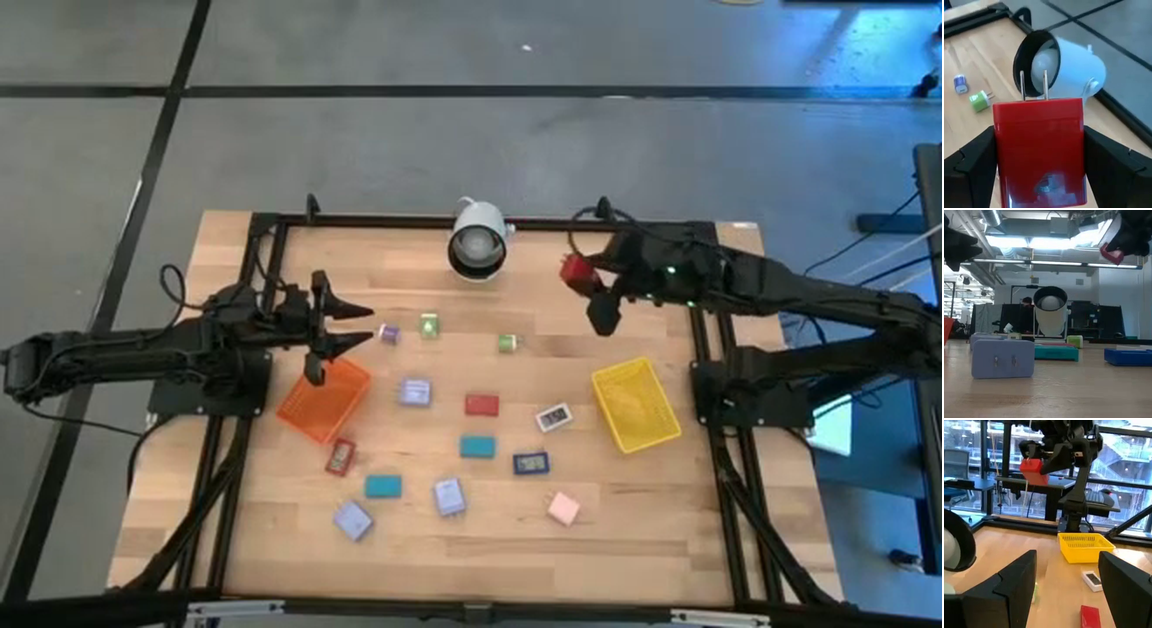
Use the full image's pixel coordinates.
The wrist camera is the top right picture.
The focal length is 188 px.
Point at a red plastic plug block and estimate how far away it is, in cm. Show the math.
Location: (1039, 147)
Edge pixels: (998, 155), (1084, 152)
Size in pixels = √((1084 − 998)² + (155 − 152)²) = 86 px
Real size ≈ 4.2 cm
Depth = focal length × real size ÷ size in pixels = 188 × 4.2 ÷ 86 = 9.2 cm
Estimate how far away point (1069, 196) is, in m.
0.092
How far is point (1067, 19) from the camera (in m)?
2.227
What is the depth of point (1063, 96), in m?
0.313
